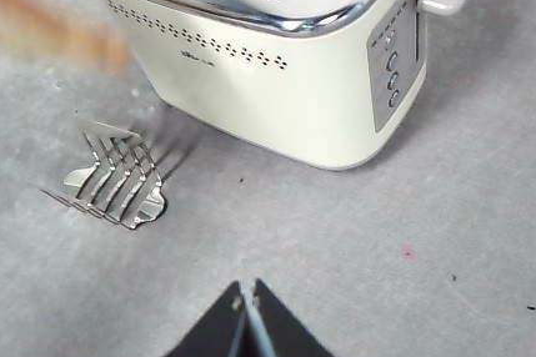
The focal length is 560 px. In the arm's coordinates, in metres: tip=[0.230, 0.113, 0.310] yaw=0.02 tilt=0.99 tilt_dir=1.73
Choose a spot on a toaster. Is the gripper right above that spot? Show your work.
Toaster: at (269, 6)
Where the gripper would land: below the image
Offset right in the image ≈ -0.009 m
Offset up in the image ≈ 0.243 m
Image right, in the arm's axes = (cos(yaw), sin(yaw)) = (cos(0.02), sin(0.02)) = (1.000, 0.020)
Image up, in the arm's axes = (-sin(yaw), cos(yaw)) = (-0.020, 1.000)
Move = offset right * image right + offset up * image up = -0.009 * (1.000, 0.020) + 0.243 * (-0.020, 1.000) = (-0.014, 0.243) m
New position = tip + move = (0.230, 0.113) + (-0.014, 0.243) = (0.216, 0.356) m
Distance to move = sqrt((-0.014)^2 + 0.243^2) = 0.243 m
Lined up (within 0.02 m)? 0.243 >= 0.02, so no
